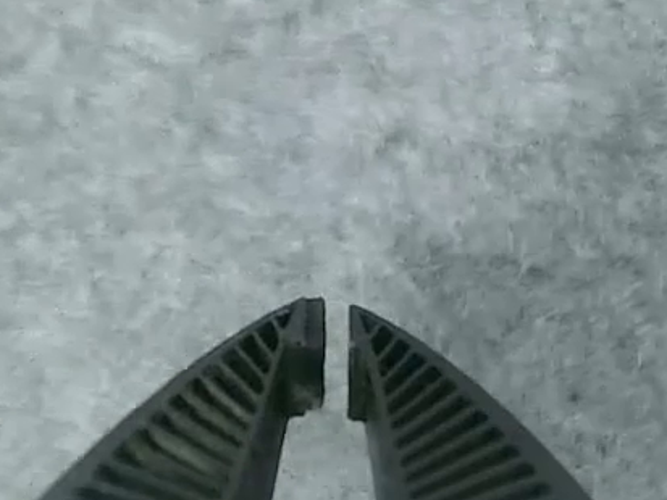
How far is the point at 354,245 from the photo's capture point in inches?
7.63

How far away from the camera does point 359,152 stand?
20.1 cm

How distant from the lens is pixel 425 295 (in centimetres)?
18.9

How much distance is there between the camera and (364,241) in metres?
0.194

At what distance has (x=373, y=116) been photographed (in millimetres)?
204

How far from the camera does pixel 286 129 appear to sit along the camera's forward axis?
204 mm

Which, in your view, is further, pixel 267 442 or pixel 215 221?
pixel 215 221

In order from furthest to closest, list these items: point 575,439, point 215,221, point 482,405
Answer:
point 215,221 > point 575,439 > point 482,405

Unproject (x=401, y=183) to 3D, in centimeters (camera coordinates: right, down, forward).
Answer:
(1.9, -1.8, 19.8)

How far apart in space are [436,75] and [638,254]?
0.075 meters

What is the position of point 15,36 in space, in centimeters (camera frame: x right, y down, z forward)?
(-9.3, -6.3, 21.8)

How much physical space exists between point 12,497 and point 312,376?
10.0 centimetres

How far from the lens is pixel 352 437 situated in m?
0.180

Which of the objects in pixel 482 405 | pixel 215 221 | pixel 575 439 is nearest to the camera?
pixel 482 405

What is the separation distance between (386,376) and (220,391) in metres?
0.025

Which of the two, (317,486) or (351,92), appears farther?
(351,92)

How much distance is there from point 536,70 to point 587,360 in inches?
3.28

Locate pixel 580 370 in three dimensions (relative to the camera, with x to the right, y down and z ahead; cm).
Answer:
(6.2, 3.0, 18.1)

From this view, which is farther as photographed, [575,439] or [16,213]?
[16,213]

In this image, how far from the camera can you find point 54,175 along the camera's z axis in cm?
20.4

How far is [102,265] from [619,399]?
13.6 centimetres

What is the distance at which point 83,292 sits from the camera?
0.639 feet

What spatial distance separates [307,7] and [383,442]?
15.2 cm
